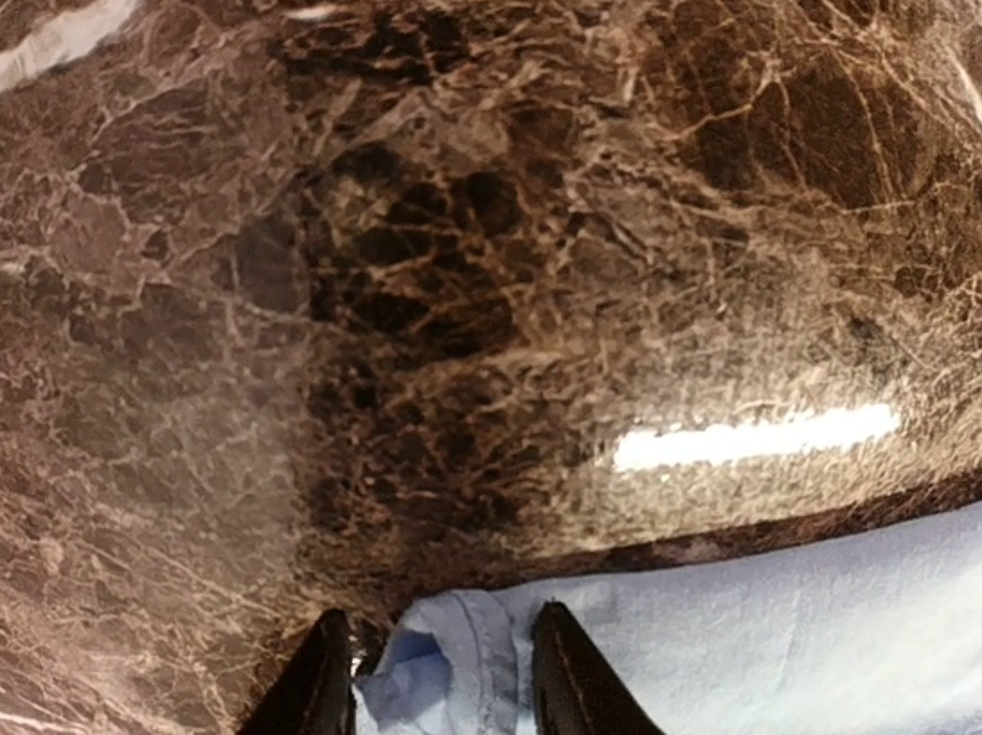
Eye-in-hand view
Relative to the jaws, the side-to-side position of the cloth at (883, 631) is 8.4 centimetres to the right.
